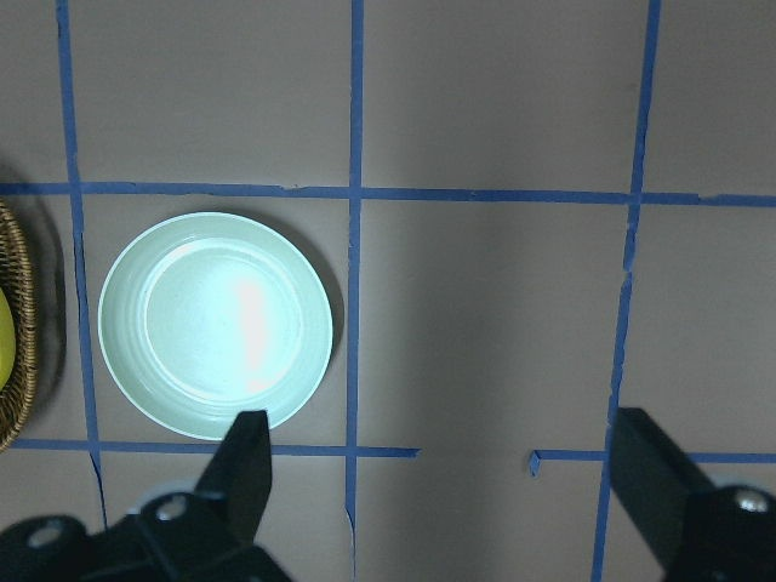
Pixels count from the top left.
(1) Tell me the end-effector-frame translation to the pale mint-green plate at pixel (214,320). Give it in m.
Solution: Go 0.181 m left, 0.059 m down and 0.331 m forward.
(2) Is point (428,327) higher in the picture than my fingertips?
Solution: Yes.
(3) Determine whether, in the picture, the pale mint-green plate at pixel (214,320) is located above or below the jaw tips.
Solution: In the picture, the pale mint-green plate at pixel (214,320) is above the jaw tips.
